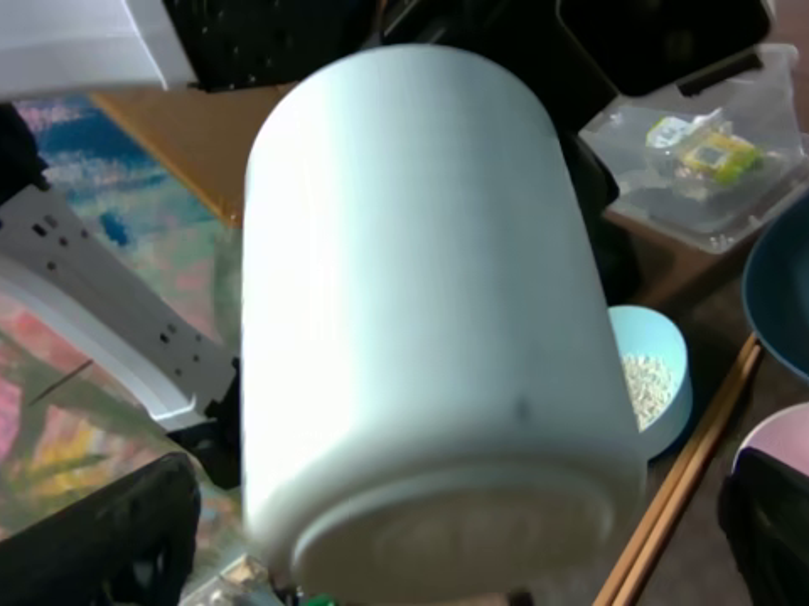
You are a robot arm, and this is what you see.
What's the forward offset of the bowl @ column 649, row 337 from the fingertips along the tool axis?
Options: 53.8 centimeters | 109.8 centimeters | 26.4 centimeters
26.4 centimeters
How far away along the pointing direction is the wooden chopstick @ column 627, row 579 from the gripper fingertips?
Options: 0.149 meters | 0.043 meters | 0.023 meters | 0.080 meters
0.149 meters
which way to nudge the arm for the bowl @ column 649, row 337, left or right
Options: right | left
right
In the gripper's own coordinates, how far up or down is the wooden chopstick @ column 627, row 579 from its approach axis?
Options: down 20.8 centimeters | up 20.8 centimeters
down 20.8 centimeters
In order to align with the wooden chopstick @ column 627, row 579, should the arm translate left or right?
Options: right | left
right
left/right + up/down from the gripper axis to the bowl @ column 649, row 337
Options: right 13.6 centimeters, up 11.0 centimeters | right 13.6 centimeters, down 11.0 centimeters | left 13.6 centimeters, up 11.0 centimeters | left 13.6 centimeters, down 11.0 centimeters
right 13.6 centimeters, down 11.0 centimeters
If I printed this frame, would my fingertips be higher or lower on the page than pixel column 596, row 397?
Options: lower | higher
lower
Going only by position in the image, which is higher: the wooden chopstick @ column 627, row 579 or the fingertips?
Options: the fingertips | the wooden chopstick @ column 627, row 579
the fingertips
